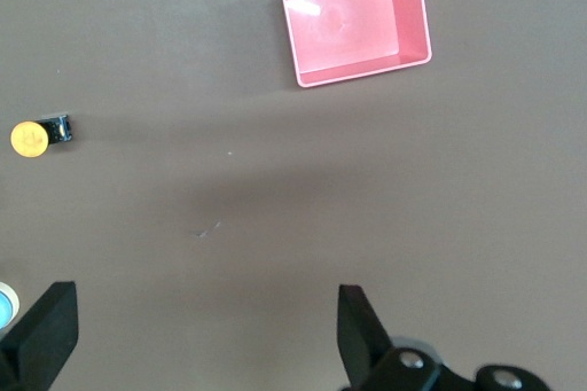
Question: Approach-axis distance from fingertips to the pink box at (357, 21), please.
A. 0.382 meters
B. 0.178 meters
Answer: A. 0.382 meters

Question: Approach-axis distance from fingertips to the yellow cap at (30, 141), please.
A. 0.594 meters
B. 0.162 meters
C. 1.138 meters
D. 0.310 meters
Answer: D. 0.310 meters

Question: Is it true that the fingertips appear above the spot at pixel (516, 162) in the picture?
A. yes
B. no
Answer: B. no

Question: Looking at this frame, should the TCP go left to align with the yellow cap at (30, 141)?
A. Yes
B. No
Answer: A. Yes

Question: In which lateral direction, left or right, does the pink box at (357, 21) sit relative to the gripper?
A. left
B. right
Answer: B. right

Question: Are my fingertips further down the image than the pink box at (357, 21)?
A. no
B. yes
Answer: B. yes

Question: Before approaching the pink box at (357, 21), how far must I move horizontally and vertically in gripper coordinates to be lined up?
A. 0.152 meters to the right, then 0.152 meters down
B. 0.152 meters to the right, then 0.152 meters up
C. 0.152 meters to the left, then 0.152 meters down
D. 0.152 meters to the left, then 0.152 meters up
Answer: B. 0.152 meters to the right, then 0.152 meters up

